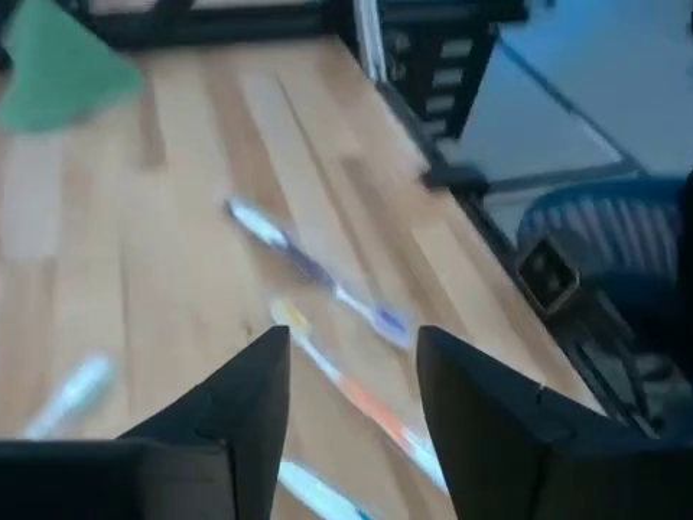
The distance from the camera to pixel (560, 431) is 6.2 centimetres.
Pixel (637, 338) has a depth from the camera of 28.8 centimetres.
Pixel (341, 286) has a depth from the camera of 33.5 centimetres.
